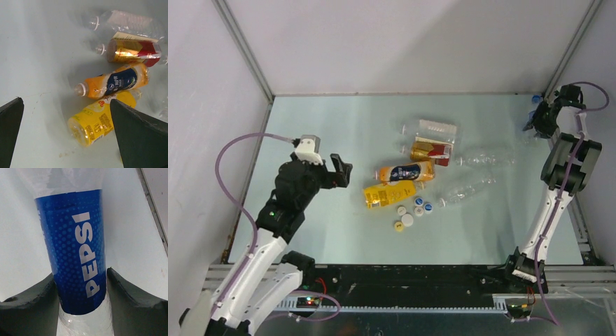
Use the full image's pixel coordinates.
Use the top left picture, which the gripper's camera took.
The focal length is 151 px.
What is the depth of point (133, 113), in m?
0.10
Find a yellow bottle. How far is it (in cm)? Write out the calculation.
Pixel: (97, 120)
Endpoints: (94, 102), (112, 130)
Size in the image = sqrt((112 - 94)**2 + (130 - 102)**2) = 33 px
Real size ~ 7.1 cm
Depth = focal length * real size / size in the image = 151 * 7.1 / 33 = 32.5 cm
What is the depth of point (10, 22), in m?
0.42
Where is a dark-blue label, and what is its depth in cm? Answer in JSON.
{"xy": [114, 82], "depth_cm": 35.4}
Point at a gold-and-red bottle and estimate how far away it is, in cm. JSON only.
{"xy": [132, 51], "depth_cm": 40.6}
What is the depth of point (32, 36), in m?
0.42
